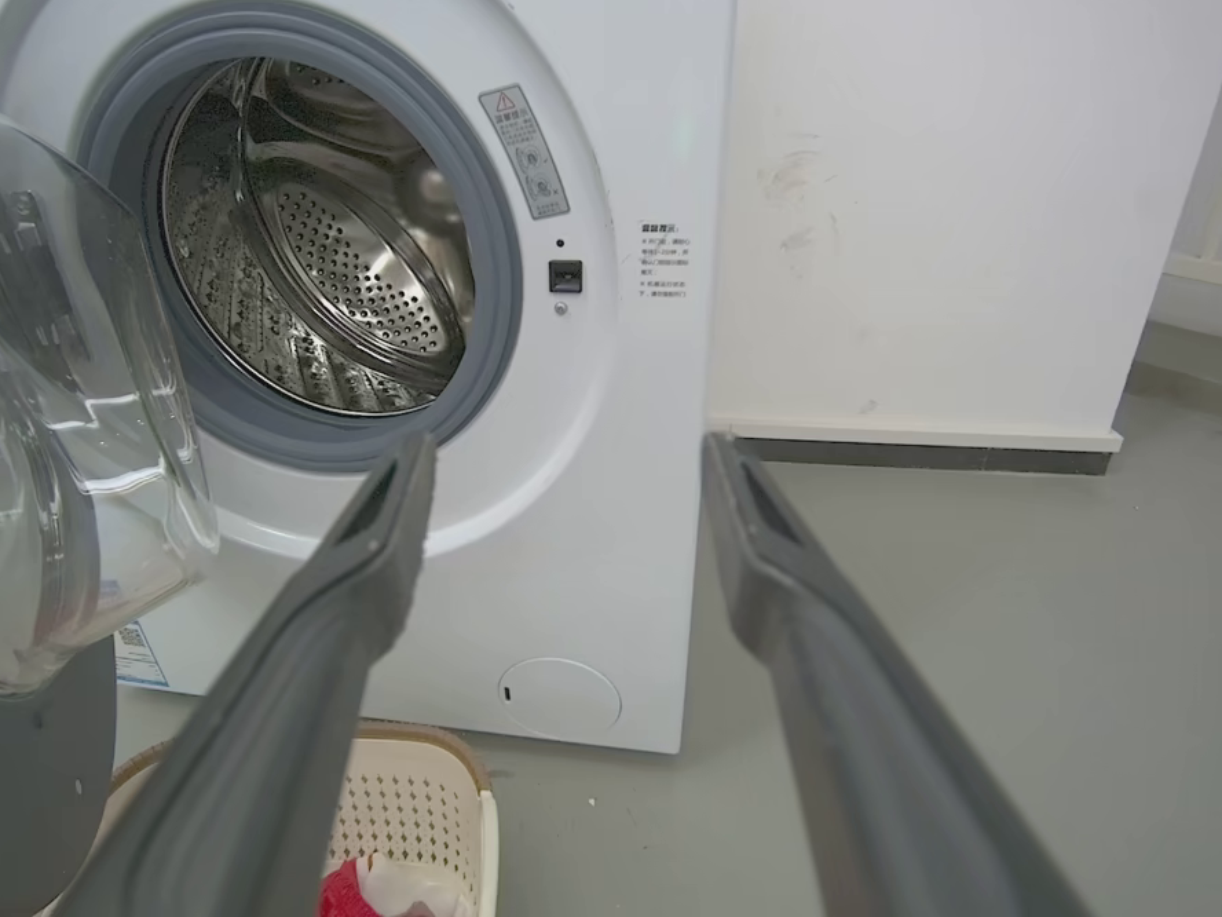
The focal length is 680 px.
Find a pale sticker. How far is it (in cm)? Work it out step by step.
Location: (508, 106)
Edges: (498, 88), (555, 215)
Size in pixels = sqrt((555 - 498)^2 + (215 - 88)^2) = 139 px
Physical size ≈ 8.2 cm
Depth = focal length * physical size / size in pixels = 680 * 8.2 / 139 = 40.1 cm
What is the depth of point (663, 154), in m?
0.396
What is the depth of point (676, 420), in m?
0.473
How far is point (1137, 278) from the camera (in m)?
0.925
